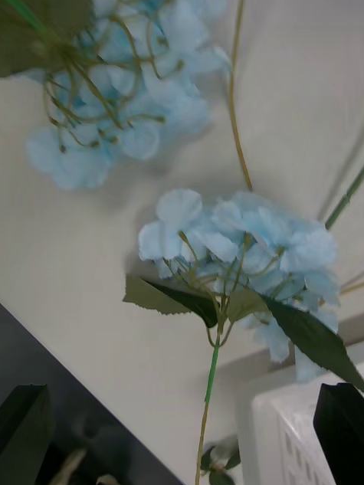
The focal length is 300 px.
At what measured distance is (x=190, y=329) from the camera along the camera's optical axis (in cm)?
31.9

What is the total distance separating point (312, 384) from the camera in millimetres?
284

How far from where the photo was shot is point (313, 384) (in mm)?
286

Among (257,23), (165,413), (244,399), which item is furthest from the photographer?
(165,413)

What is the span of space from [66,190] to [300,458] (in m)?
0.38

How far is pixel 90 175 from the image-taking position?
23.4cm

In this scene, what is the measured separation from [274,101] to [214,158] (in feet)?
0.19

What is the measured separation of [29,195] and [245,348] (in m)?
0.27

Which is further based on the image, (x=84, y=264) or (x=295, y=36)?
(x=84, y=264)

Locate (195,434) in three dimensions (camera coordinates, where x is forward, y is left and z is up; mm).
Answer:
(395, -18, -255)

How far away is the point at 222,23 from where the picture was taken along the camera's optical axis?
0.20m

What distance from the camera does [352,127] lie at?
22.0 cm

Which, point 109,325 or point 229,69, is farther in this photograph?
point 109,325

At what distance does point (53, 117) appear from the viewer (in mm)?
242

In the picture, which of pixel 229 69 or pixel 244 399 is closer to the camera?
pixel 229 69

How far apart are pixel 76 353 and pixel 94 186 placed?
0.723ft

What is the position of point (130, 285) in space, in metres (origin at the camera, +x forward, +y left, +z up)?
(0.294, 0.051, -0.042)

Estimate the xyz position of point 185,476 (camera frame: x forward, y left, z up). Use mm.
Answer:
(440, -6, -347)

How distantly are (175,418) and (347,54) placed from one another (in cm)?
41.6

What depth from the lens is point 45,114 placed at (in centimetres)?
24.3

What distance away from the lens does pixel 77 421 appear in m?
0.41

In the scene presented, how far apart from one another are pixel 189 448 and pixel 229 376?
155 millimetres

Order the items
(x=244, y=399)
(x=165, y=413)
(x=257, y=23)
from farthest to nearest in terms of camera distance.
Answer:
1. (x=165, y=413)
2. (x=244, y=399)
3. (x=257, y=23)
